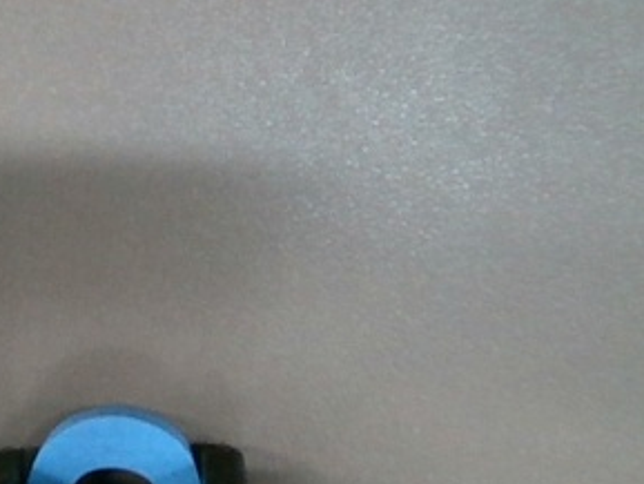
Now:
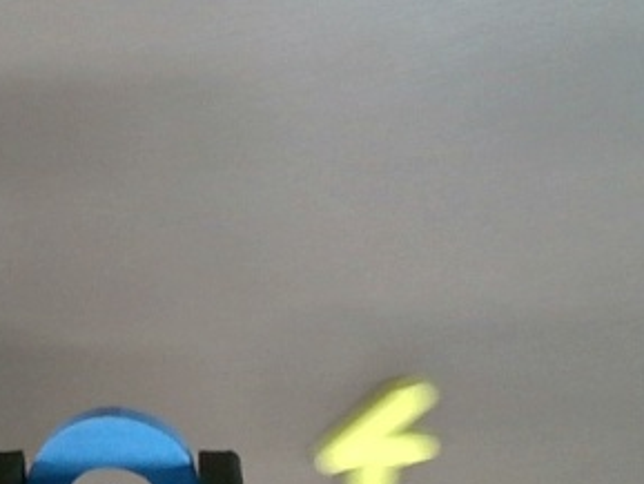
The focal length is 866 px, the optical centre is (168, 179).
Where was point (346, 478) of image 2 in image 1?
out of view
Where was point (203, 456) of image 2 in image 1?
on the gripper
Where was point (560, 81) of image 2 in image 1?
out of view
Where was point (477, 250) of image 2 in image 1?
out of view
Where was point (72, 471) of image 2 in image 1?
moved
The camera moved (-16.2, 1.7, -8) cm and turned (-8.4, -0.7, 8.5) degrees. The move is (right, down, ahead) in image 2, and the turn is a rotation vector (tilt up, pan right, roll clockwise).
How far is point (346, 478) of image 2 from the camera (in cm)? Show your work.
Match in image 1: out of view, so can't triangulate
Depth by eye: about 25.2 cm
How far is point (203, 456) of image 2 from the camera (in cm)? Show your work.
Match in image 1: it moves with the camera, so can't triangulate
Depth by eye: about 15.3 cm
